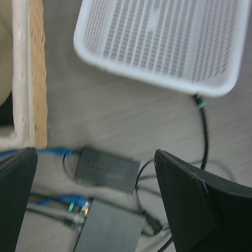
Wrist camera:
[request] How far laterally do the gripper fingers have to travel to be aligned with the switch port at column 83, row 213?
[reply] 25 millimeters left.
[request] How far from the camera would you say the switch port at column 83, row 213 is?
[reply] 368 millimeters.
